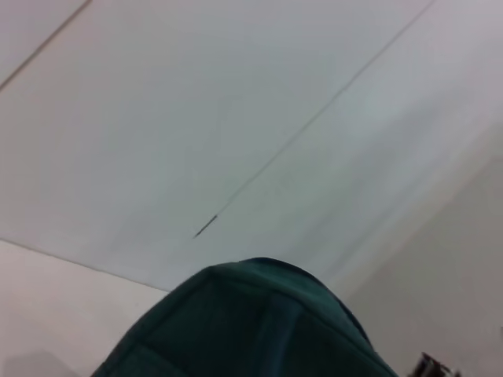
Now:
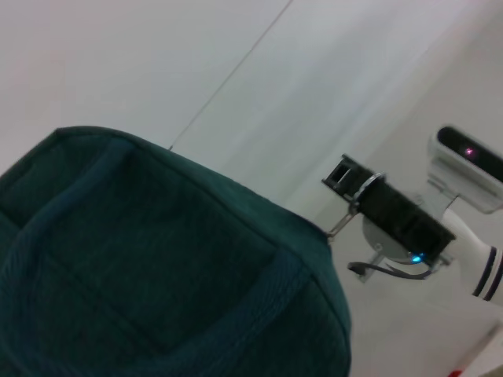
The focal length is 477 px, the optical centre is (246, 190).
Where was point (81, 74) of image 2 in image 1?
[139, 134]
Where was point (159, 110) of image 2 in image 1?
[209, 176]
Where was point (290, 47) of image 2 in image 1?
[346, 124]
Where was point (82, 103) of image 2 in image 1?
[135, 163]
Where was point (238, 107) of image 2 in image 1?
[287, 179]
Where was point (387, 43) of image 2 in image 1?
[441, 128]
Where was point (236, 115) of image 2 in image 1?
[285, 187]
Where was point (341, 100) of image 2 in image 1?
[389, 180]
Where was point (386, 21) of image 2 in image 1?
[442, 106]
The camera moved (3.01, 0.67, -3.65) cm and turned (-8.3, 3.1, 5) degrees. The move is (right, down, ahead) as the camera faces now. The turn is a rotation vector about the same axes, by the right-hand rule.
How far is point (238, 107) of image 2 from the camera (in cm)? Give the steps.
Match in image 1: (287, 179)
Lens distortion: small
With the camera's turn undone = (287, 179) rotated by (8.3, -3.1, -5) degrees = (257, 107)
Shift in x = 257 - 238 = 19 px
Pixels from centre = 257 - 246 = 11 px
Depth = (focal length * move right - pixels from centre * move ahead) / shift = (477 * 3.01 - 11 * (-3.65)) / 19 = (1435.77 - (-40.15)) / 19 = 1475.92 / 19 = 77.7 cm
